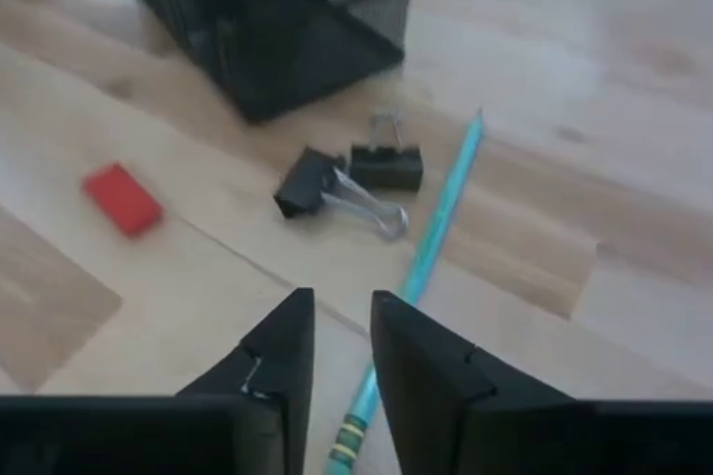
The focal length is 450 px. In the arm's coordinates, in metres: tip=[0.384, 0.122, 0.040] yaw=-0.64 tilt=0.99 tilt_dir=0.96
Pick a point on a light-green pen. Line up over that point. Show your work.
Light-green pen: pixel (447, 199)
Going straight down, the gripper lands at: (340, 380)
Gap right in the picture ≈ 0.052 m
Gap up in the picture ≈ 0.080 m
Picture right, in the arm's axes = (cos(yaw), sin(yaw)) = (cos(-0.64), sin(-0.64)) = (0.802, -0.597)
Picture up, in the arm's axes = (-sin(yaw), cos(yaw)) = (0.597, 0.802)
Move = gap right × picture right + gap up × picture up = 0.052 × (0.802, -0.597) + 0.080 × (0.597, 0.802) = (0.089, 0.033) m
Target = tip + move = (0.384, 0.122) + (0.089, 0.033) = (0.473, 0.155) m
Distance to move = √(0.089² + 0.033²) = 0.095 m
Lined up to begin with (within 0.02 m)? 0.095 ≥ 0.02, so no
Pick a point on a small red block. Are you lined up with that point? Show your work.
Small red block: pixel (123, 198)
Going straight down, the gripper lands at: (340, 380)
Gap right in the picture ≈ -0.097 m
Gap up in the picture ≈ 0.085 m
Picture right, in the arm's axes = (cos(yaw), sin(yaw)) = (cos(-0.64), sin(-0.64)) = (0.802, -0.597)
Picture up, in the arm's axes = (-sin(yaw), cos(yaw)) = (0.597, 0.802)
Move = gap right × picture right + gap up × picture up = -0.097 × (0.802, -0.597) + 0.085 × (0.597, 0.802) = (-0.027, 0.126) m
Target = tip + move = (0.384, 0.122) + (-0.027, 0.126) = (0.357, 0.248) m
Distance to move = √((-0.027)² + 0.126²) = 0.129 m
Lined up (within 0.02 m)? 0.129 ≥ 0.02, so no
